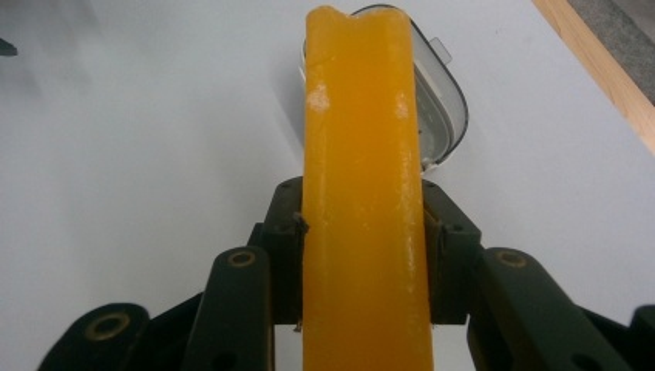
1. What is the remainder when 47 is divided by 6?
The remainder is 5, because 6 multiplied by 7 is 42.
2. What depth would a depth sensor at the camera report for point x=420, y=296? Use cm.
The camera sees point x=420, y=296 at a depth of 7.7 cm.
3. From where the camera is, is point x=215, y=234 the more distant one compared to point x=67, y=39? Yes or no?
No
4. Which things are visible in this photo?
An orange-yellow bar, dark gripper jaws, a clear container, a white surface and a strip of wood are visible.
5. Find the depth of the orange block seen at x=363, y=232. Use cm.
The distance between the lens and the orange block seen at x=363, y=232 is 8.0 cm.
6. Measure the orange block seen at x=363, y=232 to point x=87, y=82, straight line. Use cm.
The straight-line distance between the orange block seen at x=363, y=232 and point x=87, y=82 is 28.5 cm.
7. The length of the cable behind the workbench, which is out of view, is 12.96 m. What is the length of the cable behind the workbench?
12.96 m
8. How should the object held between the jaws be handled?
It should be gripped gently but firmly on both sides and kept steady while it is moved.
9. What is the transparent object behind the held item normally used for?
Holding or covering small items
